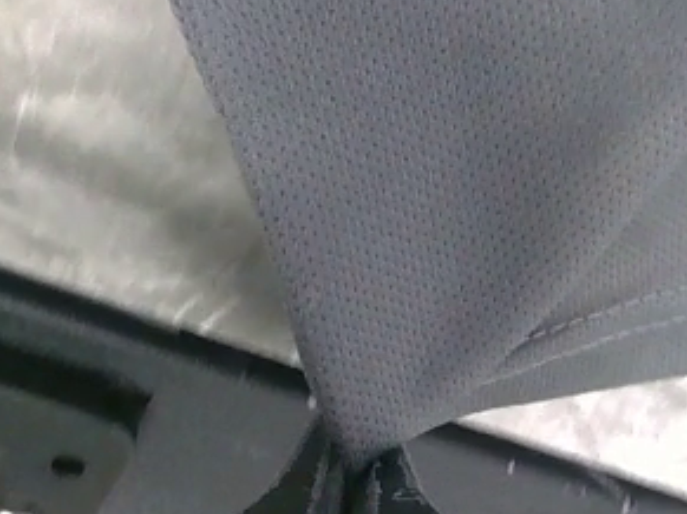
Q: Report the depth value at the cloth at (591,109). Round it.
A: Somewhere near 13 cm.
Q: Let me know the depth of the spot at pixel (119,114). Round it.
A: Approximately 14 cm.
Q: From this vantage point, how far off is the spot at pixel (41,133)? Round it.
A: Its depth is about 14 cm.
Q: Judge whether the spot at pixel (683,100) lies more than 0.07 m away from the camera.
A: yes
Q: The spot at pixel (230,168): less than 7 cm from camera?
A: no
